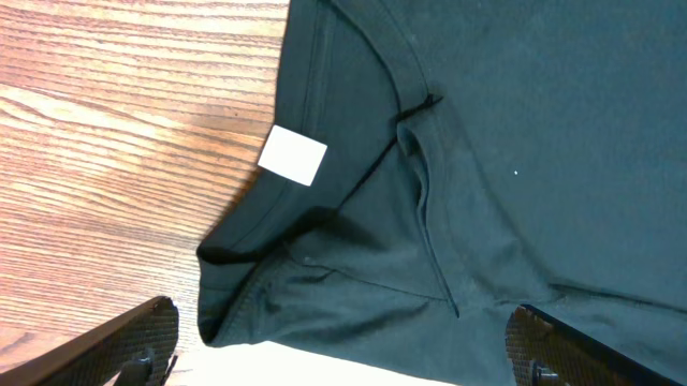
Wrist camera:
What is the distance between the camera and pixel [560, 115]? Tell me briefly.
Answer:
Somewhere near 22.7 cm.
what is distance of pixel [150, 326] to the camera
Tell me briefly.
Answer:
Around 8.3 cm.
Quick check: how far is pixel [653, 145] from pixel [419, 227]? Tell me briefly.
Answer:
roughly 17.3 cm
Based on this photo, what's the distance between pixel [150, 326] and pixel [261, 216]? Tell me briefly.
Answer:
Straight line: 14.4 cm.
